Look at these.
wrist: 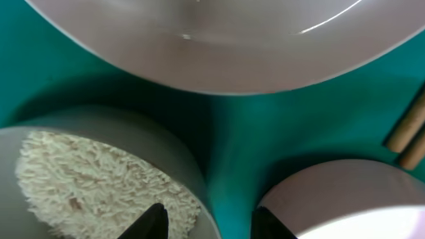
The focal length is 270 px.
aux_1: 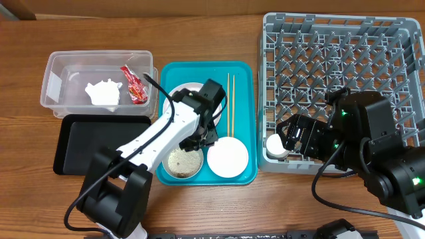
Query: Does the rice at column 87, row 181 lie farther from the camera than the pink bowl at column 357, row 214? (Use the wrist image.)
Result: yes
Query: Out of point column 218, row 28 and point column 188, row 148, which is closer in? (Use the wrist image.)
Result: point column 218, row 28
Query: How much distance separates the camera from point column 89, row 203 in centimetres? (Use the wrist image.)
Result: 14.1 centimeters
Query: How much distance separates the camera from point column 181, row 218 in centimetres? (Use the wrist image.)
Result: 14.2 centimeters
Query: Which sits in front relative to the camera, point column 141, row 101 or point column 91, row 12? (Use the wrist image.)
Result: point column 91, row 12
